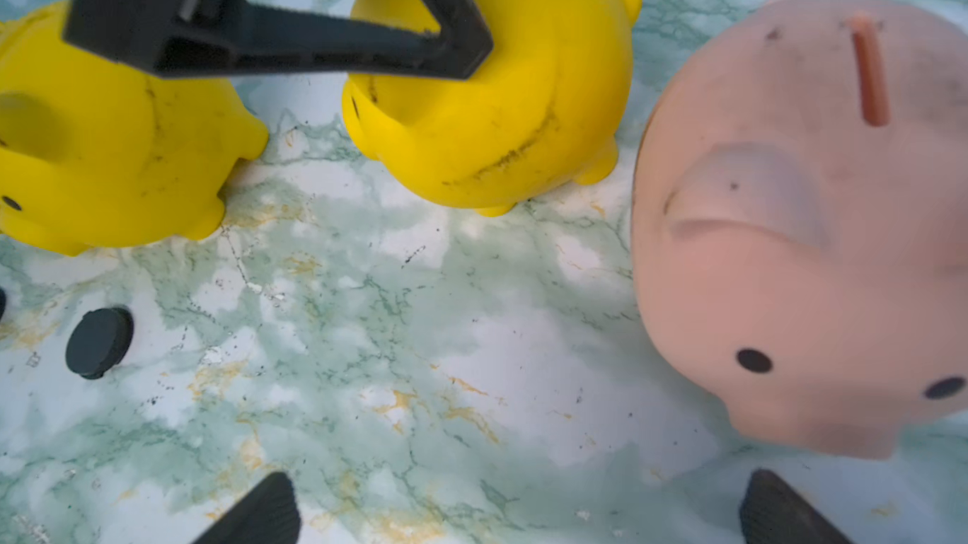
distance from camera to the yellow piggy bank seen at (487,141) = 162 mm.
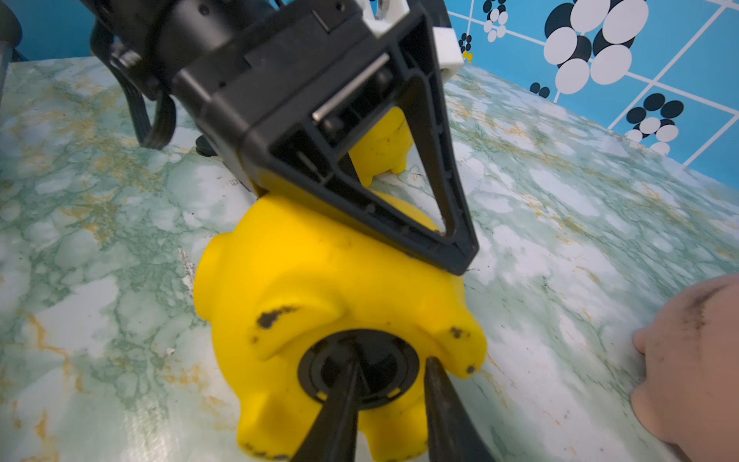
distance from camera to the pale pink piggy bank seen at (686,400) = 123 mm.
